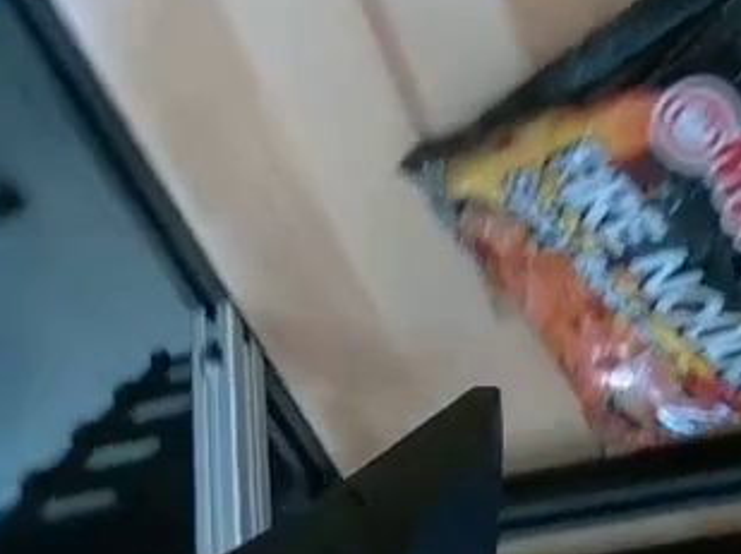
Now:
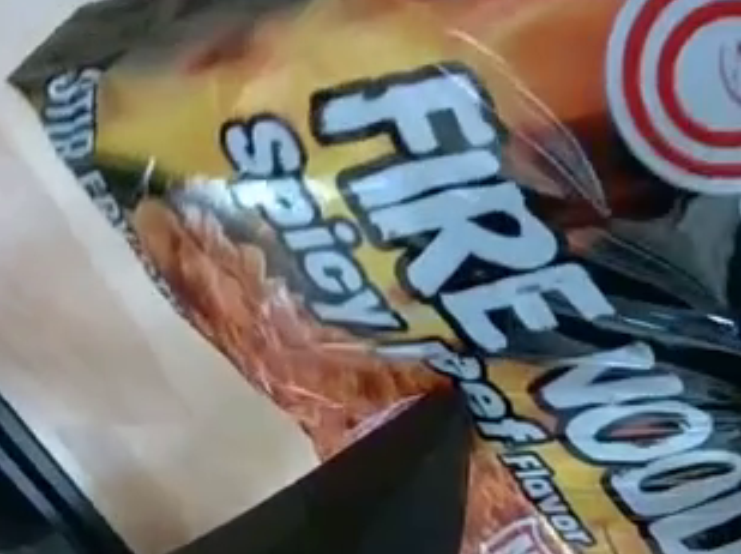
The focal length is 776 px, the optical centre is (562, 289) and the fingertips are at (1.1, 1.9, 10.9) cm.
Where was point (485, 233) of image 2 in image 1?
[612, 201]
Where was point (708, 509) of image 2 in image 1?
[728, 345]
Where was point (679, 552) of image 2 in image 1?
[716, 362]
